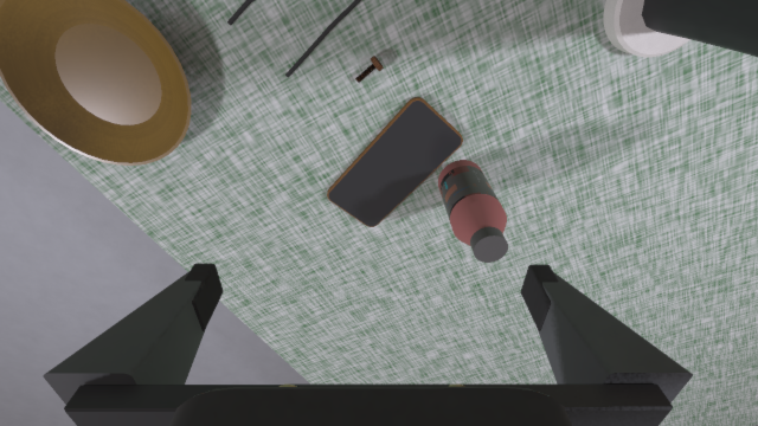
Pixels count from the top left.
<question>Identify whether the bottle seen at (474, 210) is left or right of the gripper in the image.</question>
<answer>right</answer>
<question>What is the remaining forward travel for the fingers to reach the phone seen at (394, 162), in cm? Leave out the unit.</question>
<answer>27.3</answer>
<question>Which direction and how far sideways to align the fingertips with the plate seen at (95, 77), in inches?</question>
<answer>left 10.5</answer>
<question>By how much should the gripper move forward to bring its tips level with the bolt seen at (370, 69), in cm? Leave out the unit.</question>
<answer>27.1</answer>
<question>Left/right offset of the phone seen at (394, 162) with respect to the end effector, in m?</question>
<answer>right 0.022</answer>
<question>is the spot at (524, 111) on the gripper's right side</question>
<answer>yes</answer>
